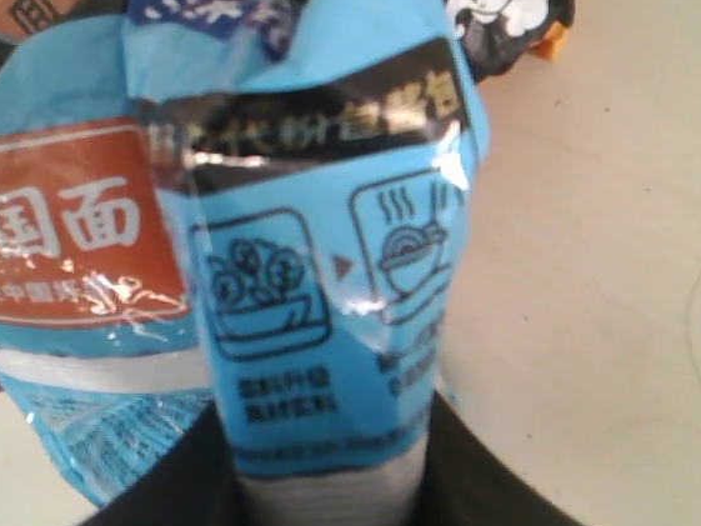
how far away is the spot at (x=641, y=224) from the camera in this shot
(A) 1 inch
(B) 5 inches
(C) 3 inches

B

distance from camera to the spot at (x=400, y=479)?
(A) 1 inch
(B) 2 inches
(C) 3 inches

C

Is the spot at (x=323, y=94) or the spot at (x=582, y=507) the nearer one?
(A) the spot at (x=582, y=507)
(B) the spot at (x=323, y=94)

B

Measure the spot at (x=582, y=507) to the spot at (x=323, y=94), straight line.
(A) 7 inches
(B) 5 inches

B

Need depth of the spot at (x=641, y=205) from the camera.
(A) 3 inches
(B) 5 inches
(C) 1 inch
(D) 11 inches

B

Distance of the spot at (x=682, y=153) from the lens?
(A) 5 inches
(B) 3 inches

A

